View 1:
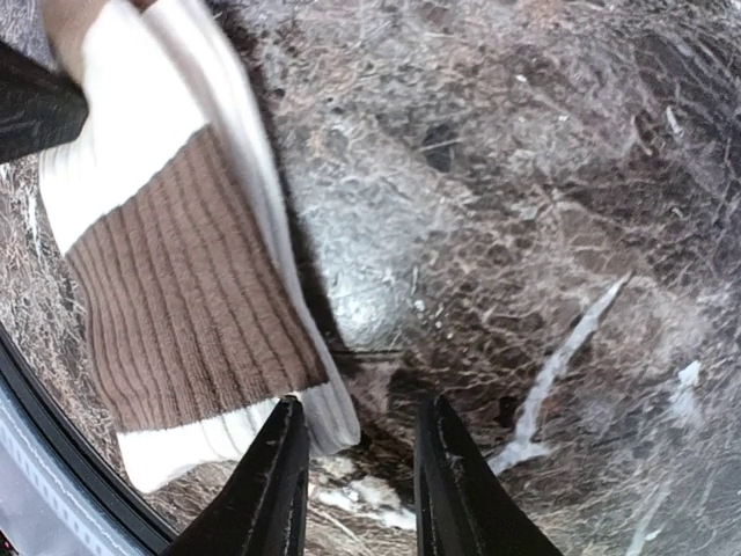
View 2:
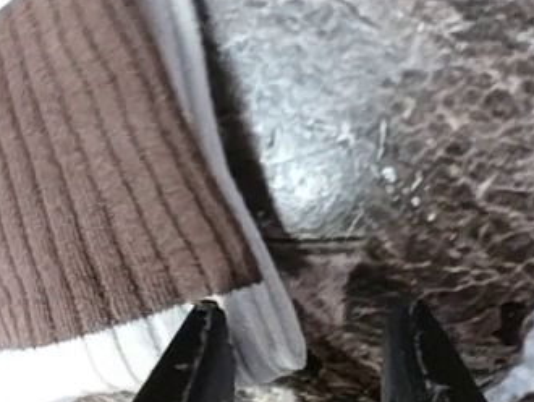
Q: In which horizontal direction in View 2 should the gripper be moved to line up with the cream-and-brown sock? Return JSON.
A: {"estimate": "left"}
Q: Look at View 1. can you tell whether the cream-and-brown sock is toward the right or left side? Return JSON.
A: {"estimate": "left"}
